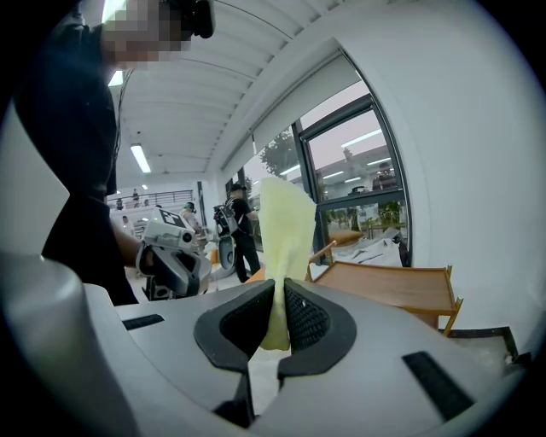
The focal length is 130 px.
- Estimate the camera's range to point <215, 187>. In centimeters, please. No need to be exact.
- 315 centimetres
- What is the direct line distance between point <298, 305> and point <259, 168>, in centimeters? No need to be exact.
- 223 centimetres
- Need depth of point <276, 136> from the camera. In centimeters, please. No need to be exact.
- 158 centimetres
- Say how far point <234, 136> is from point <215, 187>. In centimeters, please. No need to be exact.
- 153 centimetres
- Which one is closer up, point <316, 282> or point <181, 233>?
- Point <181, 233>
